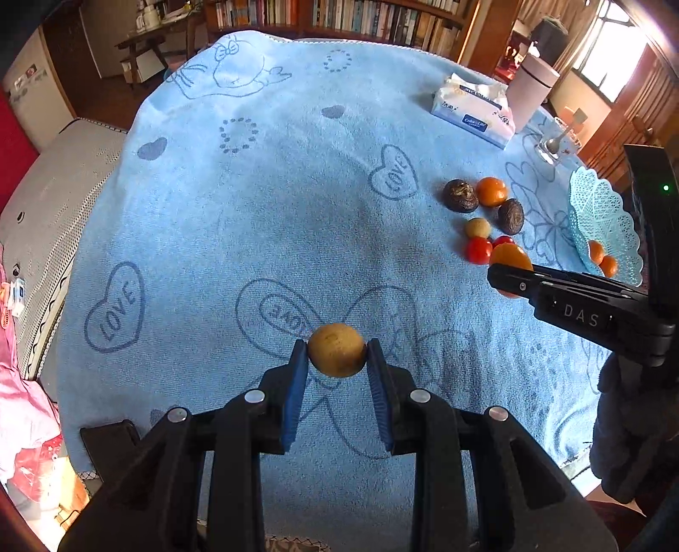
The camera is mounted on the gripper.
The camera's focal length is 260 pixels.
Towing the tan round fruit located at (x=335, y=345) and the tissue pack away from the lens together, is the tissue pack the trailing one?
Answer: No.
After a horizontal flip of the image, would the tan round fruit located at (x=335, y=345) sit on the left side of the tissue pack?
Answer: No.
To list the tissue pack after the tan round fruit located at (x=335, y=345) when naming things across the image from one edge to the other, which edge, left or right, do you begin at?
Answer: Left.
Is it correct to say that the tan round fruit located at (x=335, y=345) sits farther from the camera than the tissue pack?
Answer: No.
